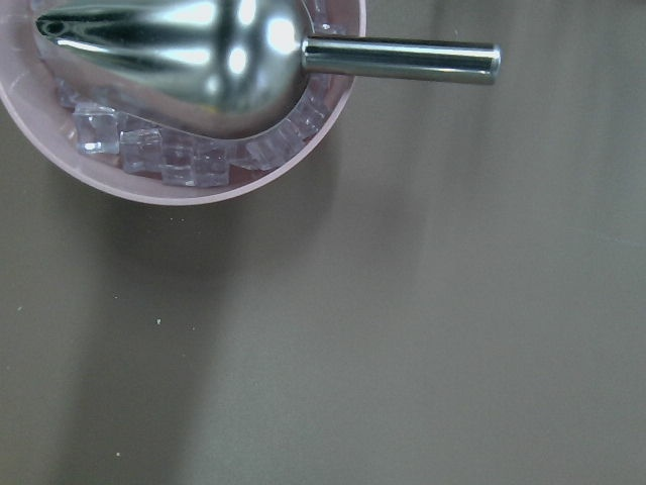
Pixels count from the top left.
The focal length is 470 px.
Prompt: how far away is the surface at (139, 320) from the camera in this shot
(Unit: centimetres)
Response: ~33.8 centimetres

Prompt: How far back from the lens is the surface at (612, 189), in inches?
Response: ~14.0 inches

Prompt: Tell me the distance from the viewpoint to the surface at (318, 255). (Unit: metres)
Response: ~0.345 metres

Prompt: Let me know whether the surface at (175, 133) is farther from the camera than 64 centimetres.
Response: no

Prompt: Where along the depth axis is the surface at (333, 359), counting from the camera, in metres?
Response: ~0.345 metres

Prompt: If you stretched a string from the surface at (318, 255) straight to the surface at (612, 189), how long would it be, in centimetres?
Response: ~23.0 centimetres

